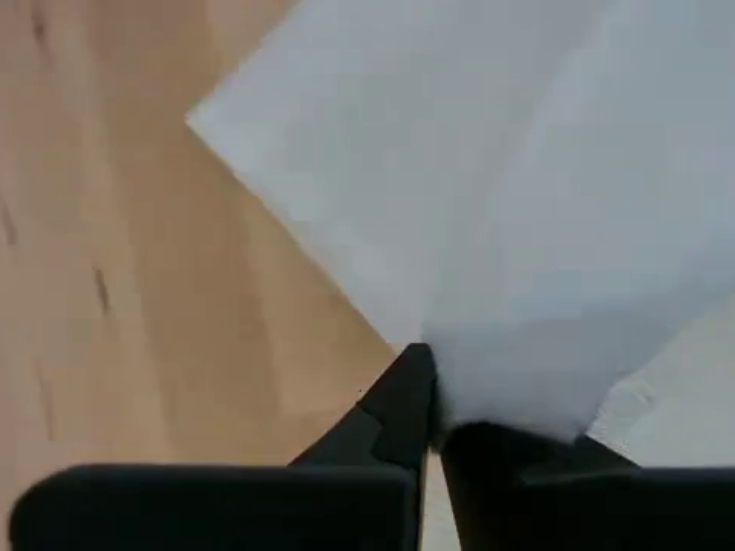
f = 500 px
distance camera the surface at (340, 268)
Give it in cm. about 17.9 cm
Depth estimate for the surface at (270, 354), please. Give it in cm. about 18.1 cm
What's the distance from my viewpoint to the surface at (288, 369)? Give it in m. about 0.181 m
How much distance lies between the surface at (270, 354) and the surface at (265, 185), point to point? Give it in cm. about 6.0 cm
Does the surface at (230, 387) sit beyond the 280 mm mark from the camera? no
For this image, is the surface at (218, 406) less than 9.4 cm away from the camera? no
